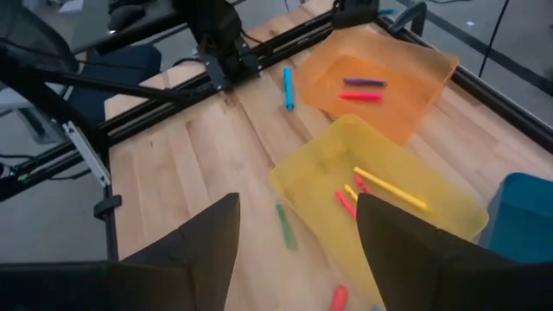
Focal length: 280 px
Question: Which of right or left would make the claim 'the red marker at (340, 292) isn't on the gripper's ___' a lie, judging by the camera view?
a) right b) left
Answer: a

Question: If I tell the robot to shift its gripper leftward in the camera frame, will that help it reach the red marker at (340, 292)?
a) yes b) no
Answer: b

